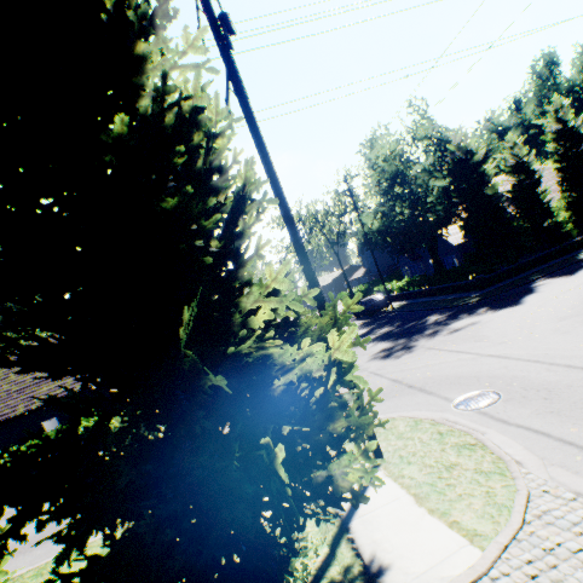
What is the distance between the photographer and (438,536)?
204 inches

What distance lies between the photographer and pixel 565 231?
27.3 m

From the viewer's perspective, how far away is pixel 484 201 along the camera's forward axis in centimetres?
2681

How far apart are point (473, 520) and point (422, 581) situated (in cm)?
123

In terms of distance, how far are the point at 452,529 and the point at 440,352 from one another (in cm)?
1013

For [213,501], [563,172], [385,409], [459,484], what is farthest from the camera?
[563,172]

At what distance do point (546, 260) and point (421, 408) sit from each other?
21.9 metres

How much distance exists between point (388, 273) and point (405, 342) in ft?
148

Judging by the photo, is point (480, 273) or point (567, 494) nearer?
point (567, 494)

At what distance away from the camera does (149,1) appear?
5.87 m

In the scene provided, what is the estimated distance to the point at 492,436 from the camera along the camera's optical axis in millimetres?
7426

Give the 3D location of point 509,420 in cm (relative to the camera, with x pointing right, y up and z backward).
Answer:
(460, -273, -780)

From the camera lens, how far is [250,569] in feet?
14.0

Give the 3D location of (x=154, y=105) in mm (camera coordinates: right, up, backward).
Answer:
(-1597, 2145, -4786)

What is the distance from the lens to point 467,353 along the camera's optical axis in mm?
13250

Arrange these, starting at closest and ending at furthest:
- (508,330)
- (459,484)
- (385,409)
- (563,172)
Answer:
(459,484) < (385,409) < (508,330) < (563,172)

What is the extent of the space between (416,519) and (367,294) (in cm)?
5234

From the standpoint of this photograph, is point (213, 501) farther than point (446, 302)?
No

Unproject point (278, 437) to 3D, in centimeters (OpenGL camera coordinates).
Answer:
(-14, -168, -430)

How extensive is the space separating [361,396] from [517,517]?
267 cm

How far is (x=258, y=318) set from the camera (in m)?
4.98

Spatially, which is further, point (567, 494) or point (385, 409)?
point (385, 409)

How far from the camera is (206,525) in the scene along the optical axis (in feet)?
13.6
